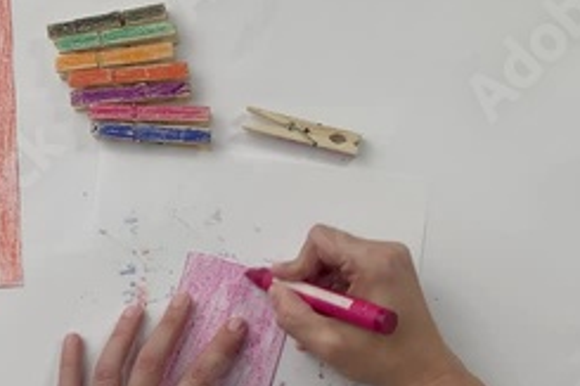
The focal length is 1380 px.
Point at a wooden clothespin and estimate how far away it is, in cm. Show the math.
Location: (304, 131)
Edge pixels: (247, 110), (358, 145)
Size in pixels = sqrt((358 - 247)**2 + (145 - 110)**2) = 116 px
True size ~ 7.2 cm
Depth = focal length * true size / size in pixels = 1380 * 7.2 / 116 = 85.7 cm
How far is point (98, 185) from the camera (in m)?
0.862
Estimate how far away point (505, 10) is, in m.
0.842
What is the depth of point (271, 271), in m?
0.831
